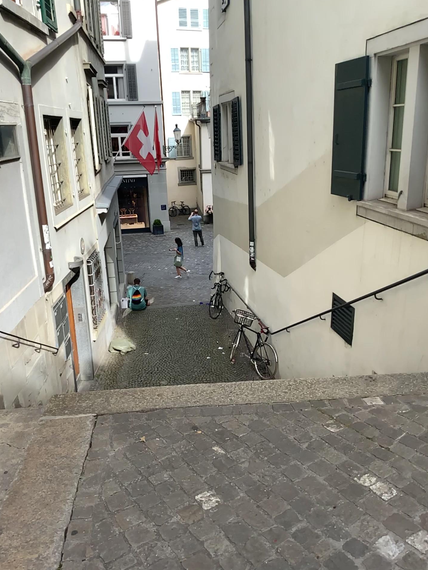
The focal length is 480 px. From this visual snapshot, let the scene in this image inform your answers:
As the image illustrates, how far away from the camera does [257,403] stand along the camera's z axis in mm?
2882

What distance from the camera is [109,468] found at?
2.34 metres

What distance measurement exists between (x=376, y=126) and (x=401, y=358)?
86.0 inches

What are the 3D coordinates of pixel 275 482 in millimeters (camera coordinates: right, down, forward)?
(280, 899, 2193)

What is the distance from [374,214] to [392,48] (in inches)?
56.6

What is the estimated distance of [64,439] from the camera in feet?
8.43

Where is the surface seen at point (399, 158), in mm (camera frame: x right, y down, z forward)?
(1669, -1140, 4297)

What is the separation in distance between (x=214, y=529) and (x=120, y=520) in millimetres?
400

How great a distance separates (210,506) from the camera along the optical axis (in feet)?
6.75

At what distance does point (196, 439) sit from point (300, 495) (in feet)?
2.17

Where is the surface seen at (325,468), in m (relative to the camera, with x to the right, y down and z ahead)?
(0.52, 0.86, 2.26)

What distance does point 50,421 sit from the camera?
2.77 meters

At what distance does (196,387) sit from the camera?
10.2 feet

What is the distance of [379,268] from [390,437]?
7.95 ft

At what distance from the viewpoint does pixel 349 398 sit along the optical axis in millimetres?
2898

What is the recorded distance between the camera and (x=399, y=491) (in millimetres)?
2094

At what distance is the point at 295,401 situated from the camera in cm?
288

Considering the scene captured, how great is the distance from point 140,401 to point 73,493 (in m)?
0.84
